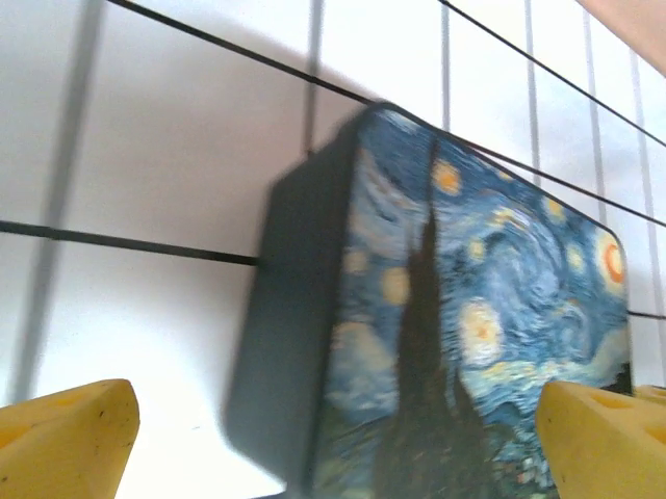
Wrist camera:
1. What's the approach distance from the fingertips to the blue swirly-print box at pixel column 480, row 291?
2.2 inches.
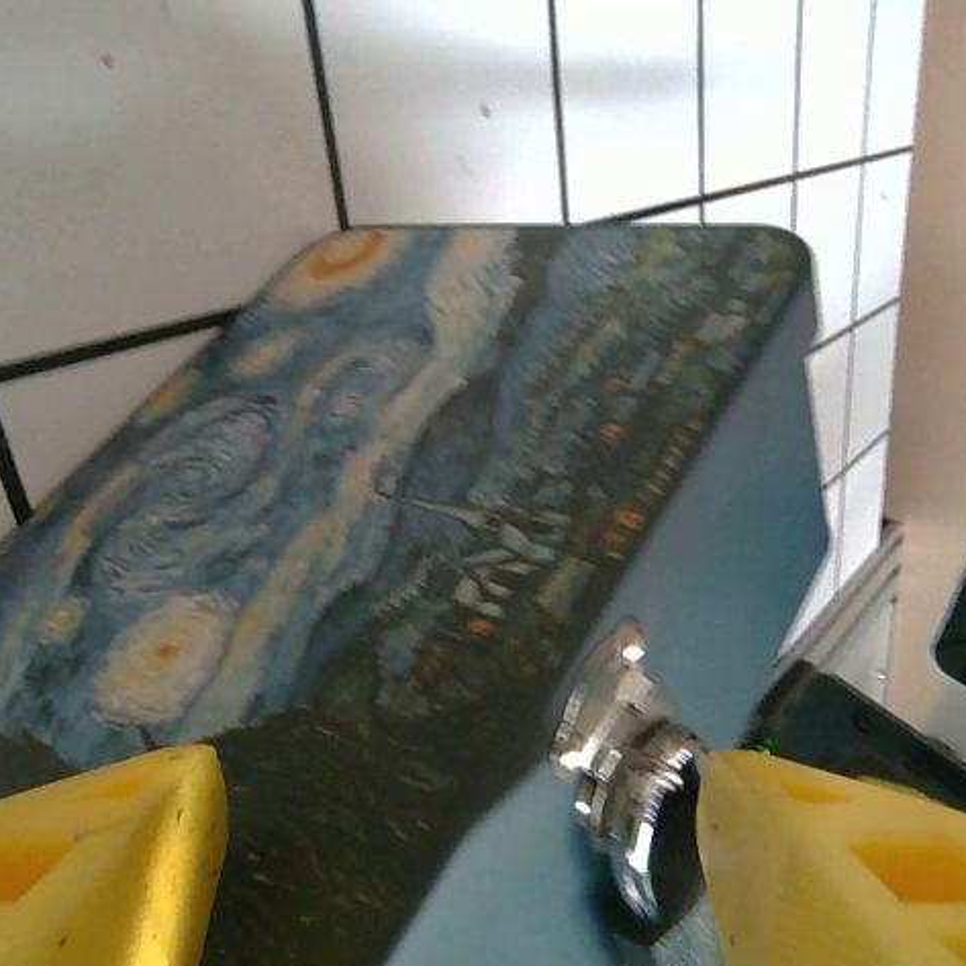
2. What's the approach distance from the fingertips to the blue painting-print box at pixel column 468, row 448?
2.0 inches.
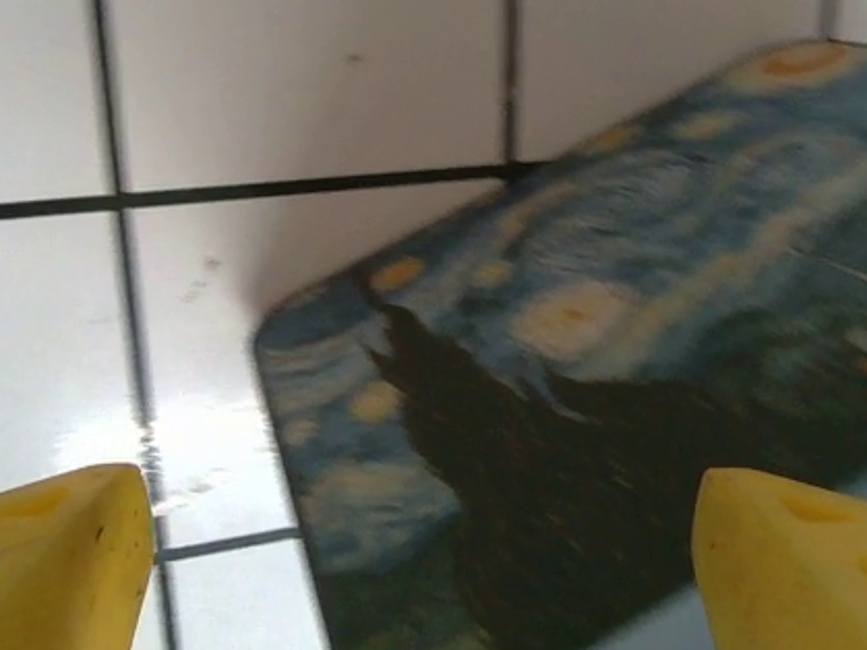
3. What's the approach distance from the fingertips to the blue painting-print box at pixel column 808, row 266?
2.3 inches.
